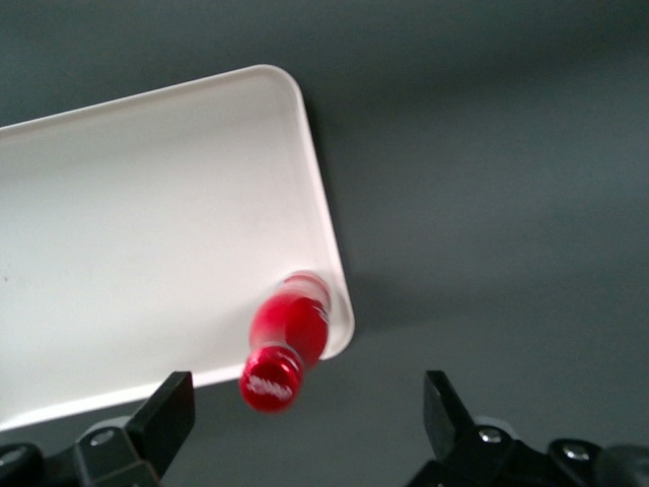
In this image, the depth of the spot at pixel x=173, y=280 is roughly 34.9 cm.
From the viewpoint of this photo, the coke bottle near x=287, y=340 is 22.1 cm away.
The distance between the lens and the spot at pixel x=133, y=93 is 33.6 cm.
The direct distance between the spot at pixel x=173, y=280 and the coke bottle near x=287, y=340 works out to 17.4 cm.
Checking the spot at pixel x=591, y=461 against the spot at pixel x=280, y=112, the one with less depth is the spot at pixel x=591, y=461.
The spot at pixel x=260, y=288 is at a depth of 34.9 cm.
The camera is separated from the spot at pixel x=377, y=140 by 33.9 cm.
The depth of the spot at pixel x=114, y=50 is 33.2 cm.
